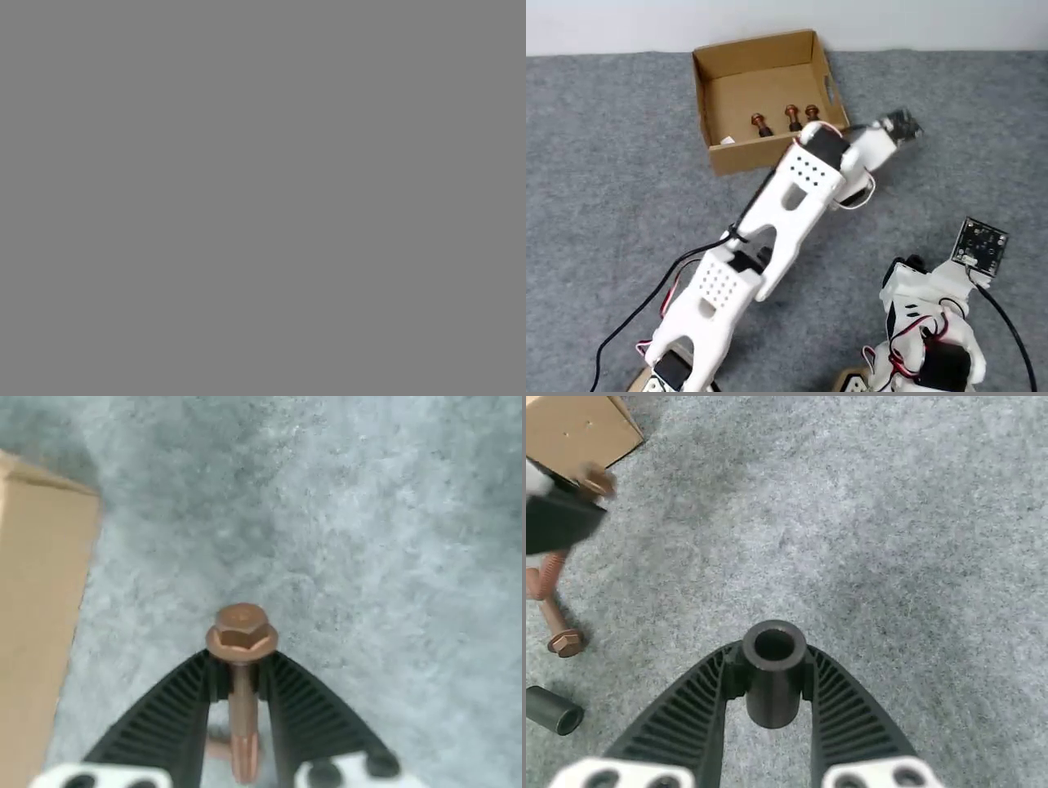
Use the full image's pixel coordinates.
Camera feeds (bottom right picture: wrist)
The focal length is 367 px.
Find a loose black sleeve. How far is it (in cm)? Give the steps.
Pixel: (554, 710)
Edges: (543, 726), (558, 696)
Apparent span = sqrt((558 - 543)^2 + (726 - 696)^2) = 34 px
Actual span ≈ 1.9 cm
Depth = focal length * actual span / apparent span = 367 * 1.9 / 34 = 20.5 cm
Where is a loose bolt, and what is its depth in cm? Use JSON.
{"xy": [559, 616], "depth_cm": 23.8}
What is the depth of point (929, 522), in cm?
22.7
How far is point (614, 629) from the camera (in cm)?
23.9
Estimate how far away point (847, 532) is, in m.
0.233
